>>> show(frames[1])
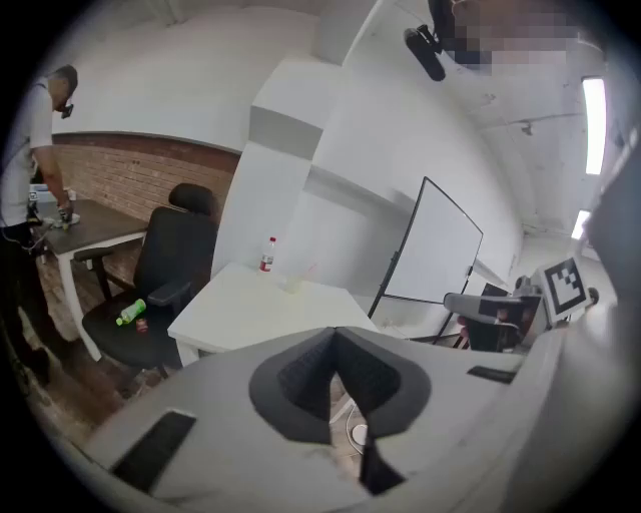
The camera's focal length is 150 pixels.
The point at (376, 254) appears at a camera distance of 1.198 m.
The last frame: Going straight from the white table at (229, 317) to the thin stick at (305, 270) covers 0.675 m.
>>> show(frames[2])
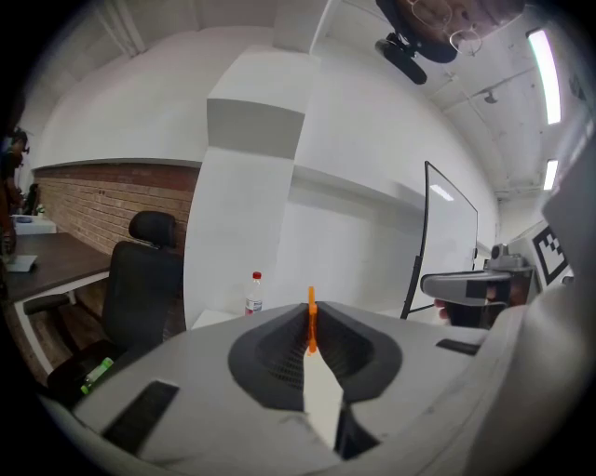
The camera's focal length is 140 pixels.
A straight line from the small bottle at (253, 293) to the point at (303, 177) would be 0.598 m long.
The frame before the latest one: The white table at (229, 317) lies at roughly 0.455 m from the camera.
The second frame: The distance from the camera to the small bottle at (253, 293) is 0.472 m.
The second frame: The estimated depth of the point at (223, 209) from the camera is 0.503 m.
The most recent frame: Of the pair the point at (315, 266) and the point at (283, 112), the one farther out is the point at (315, 266).
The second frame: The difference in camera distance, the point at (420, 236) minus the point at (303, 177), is 0.262 m.
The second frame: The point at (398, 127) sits 0.721 m from the camera.
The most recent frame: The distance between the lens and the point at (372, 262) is 0.859 m.
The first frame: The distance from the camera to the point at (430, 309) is 1.538 m.
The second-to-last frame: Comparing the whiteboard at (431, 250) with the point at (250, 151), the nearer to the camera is the point at (250, 151).
